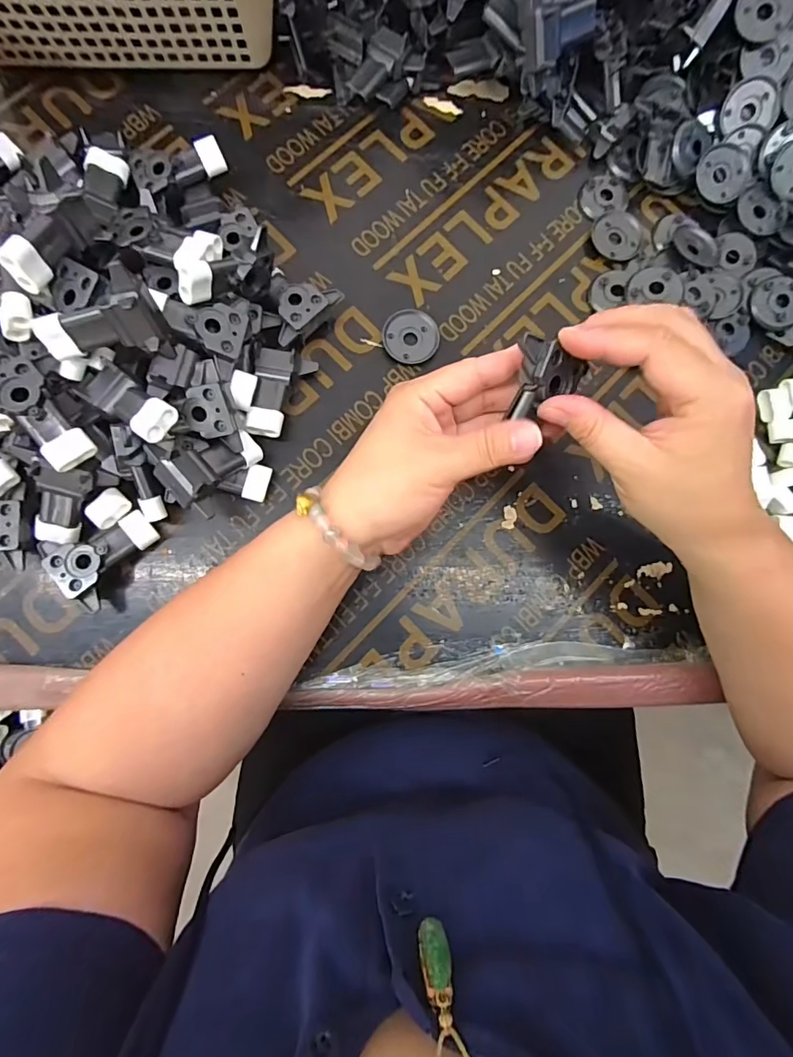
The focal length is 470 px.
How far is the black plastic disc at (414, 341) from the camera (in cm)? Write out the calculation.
Endpoints: (381, 337), (440, 337)
Real span ~ 4.6 cm
Apparent span = 440 - 381 = 59 px
Distance from the camera = focal length * real span / apparent span = 470 * 4.6 / 59 = 36.6 cm
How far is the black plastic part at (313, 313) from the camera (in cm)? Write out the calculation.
Endpoints: (279, 298), (343, 298)
Real span ~ 4.8 cm
Apparent span = 343 - 279 = 64 px
Distance from the camera = focal length * real span / apparent span = 470 * 4.8 / 64 = 35.2 cm
